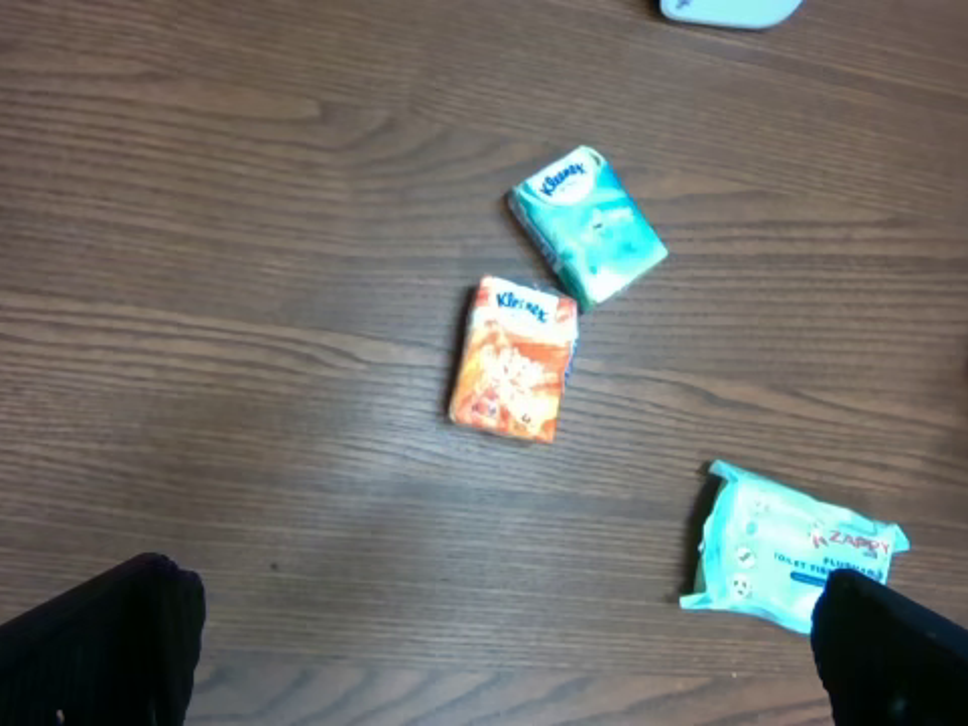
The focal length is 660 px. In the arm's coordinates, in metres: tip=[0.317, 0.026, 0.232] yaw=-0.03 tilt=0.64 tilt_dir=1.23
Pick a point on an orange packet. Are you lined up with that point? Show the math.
Orange packet: at (521, 339)
Spot straight below the gripper: (393, 502)
Gap right in the picture: about 0.057 m
Gap up in the picture: about 0.080 m
Picture right, in the arm's axes = (cos(yaw), sin(yaw)) = (cos(-0.03), sin(-0.03)) = (1.000, -0.030)
Picture up, in the arm's axes = (-sin(yaw), cos(yaw)) = (0.030, 1.000)
Move = gap right * picture right + gap up * picture up = 0.057 * (1.000, -0.030) + 0.080 * (0.030, 1.000) = (0.059, 0.078) m
Goal = tip + move = (0.317, 0.026) + (0.059, 0.078) = (0.376, 0.104) m
Length of the move = sqrt(0.059^2 + 0.078^2) = 0.098 m
Lined up (within 0.02 m)? 0.098 >= 0.02, so no
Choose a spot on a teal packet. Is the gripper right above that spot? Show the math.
Teal packet: at (779, 537)
Spot straight below the gripper: (393, 502)
Gap right in the picture: about 0.201 m
Gap up in the picture: about -0.017 m
Picture right, in the arm's axes = (cos(yaw), sin(yaw)) = (cos(-0.03), sin(-0.03)) = (1.000, -0.030)
Picture up, in the arm's axes = (-sin(yaw), cos(yaw)) = (0.030, 1.000)
Move = gap right * picture right + gap up * picture up = 0.201 * (1.000, -0.030) + (-0.017) * (0.030, 1.000) = (0.200, -0.023) m
Goal = tip + move = (0.317, 0.026) + (0.200, -0.023) = (0.517, 0.003) m
Length of the move = sqrt(0.200^2 + (-0.023)^2) = 0.201 m
Lined up (within 0.02 m)? 0.201 >= 0.02, so no
